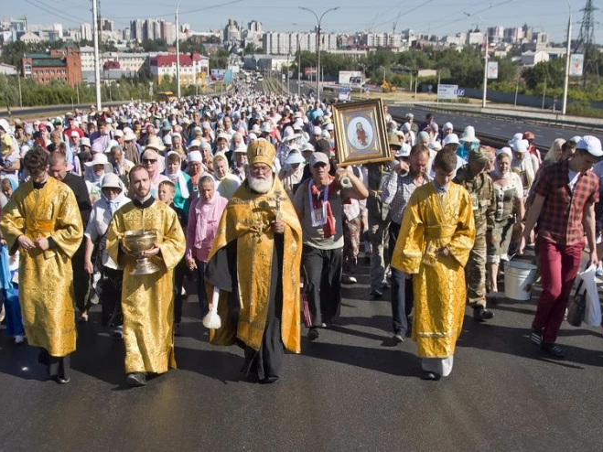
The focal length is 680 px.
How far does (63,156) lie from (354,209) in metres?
3.64

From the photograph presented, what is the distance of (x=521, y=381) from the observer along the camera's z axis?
5856mm

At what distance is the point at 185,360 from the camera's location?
6319 millimetres

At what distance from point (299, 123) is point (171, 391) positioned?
14570mm

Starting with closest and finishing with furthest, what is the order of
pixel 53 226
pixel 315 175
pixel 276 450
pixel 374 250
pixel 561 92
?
1. pixel 276 450
2. pixel 53 226
3. pixel 315 175
4. pixel 374 250
5. pixel 561 92

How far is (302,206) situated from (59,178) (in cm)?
247

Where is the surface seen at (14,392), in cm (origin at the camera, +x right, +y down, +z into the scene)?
(-241, 140, 555)

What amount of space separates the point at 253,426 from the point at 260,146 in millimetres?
2241

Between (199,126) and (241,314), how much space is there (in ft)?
40.0

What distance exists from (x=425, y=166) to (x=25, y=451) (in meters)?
4.66

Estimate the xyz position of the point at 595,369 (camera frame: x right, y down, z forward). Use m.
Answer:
(2.60, 1.27, 6.16)

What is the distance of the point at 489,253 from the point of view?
8.19 metres

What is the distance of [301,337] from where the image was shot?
22.7 ft

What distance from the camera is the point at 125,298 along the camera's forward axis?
5.67m

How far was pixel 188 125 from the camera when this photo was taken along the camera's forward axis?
21.0 metres

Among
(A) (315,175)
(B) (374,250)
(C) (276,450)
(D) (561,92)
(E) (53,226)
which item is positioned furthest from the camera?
(D) (561,92)

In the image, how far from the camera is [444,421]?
510 cm

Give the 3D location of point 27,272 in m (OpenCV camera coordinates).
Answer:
(-2.32, 0.39, 5.62)

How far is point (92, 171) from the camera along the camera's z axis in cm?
986

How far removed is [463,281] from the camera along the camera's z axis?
5908 mm

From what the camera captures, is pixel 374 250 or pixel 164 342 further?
pixel 374 250

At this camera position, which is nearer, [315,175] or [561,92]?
[315,175]

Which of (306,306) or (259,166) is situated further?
(306,306)
